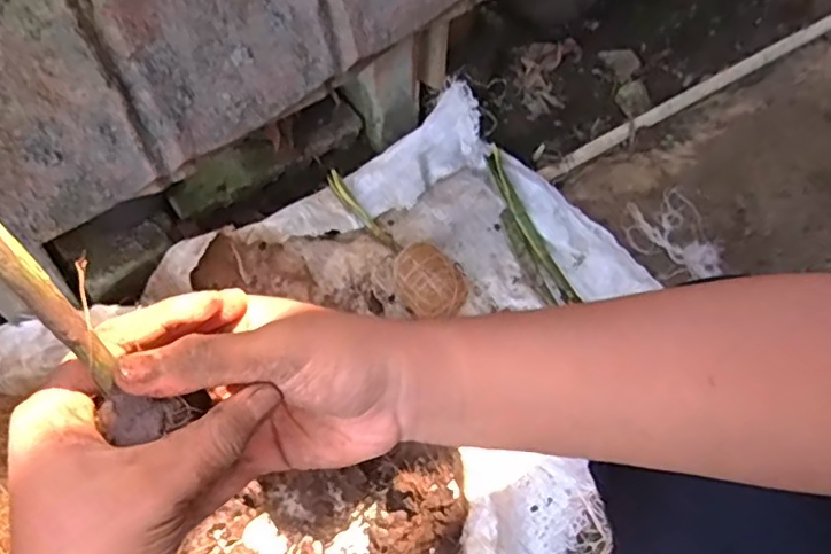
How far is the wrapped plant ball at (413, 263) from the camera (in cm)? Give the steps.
Edges: (327, 177), (460, 310)
Physical span ≈ 24.0 cm
Span in the image = sqrt((460 - 327)^2 + (310 - 177)^2) = 188 px
Focal length ≈ 680 px
Distance from the camera = focal length * physical span / span in the image = 680 * 24.0 / 188 = 86.8 cm
